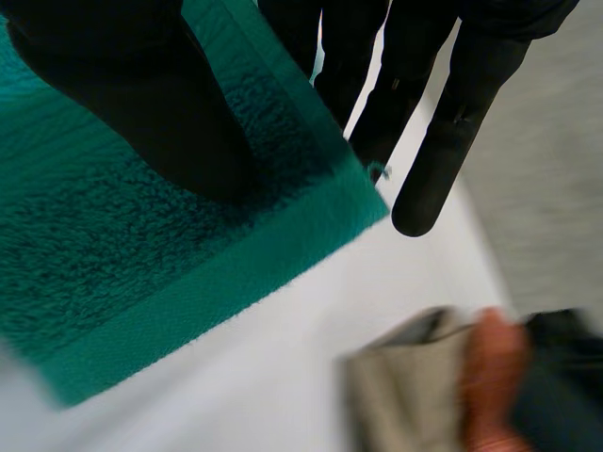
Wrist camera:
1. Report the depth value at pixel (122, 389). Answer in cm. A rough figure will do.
That's 17 cm.
